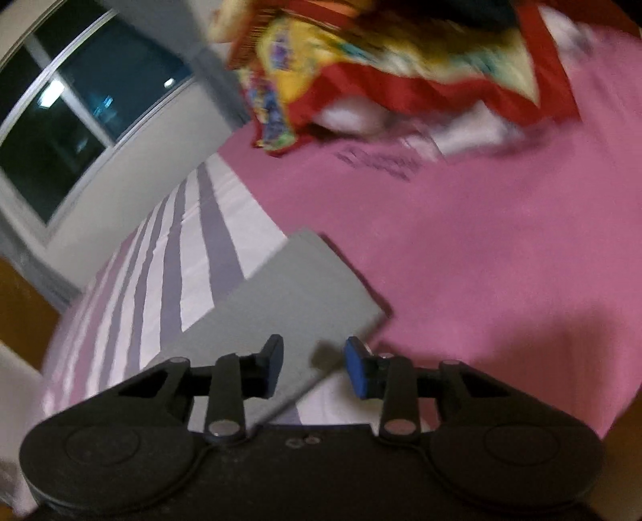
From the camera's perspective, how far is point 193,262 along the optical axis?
462mm

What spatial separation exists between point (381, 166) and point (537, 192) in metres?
0.197

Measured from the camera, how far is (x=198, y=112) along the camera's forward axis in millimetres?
1699

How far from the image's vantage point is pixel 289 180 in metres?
0.464

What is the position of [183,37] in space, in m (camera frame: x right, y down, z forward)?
(-0.871, -1.523, 1.339)

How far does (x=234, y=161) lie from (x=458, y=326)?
2.570 feet

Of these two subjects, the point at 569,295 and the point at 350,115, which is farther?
the point at 350,115

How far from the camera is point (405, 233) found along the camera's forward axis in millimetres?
257

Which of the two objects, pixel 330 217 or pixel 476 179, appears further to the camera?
pixel 330 217

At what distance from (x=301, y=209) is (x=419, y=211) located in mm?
163

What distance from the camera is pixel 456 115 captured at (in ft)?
0.987

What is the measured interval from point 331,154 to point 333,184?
10.7 centimetres

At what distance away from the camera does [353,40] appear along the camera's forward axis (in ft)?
1.028

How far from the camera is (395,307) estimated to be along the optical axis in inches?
8.41

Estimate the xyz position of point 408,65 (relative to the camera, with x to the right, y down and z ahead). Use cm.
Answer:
(11.9, -26.9, 30.8)

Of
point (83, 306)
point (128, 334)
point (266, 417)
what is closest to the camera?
point (266, 417)

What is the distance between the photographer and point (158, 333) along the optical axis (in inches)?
14.95

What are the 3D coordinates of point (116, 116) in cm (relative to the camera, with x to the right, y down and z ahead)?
(-136.9, -106.7, 148.9)

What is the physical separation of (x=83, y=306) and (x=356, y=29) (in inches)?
50.28

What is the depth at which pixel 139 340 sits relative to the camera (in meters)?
0.407

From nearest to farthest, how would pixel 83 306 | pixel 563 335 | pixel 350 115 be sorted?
1. pixel 563 335
2. pixel 350 115
3. pixel 83 306

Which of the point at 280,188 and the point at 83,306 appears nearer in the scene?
the point at 280,188

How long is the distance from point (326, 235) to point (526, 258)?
201mm
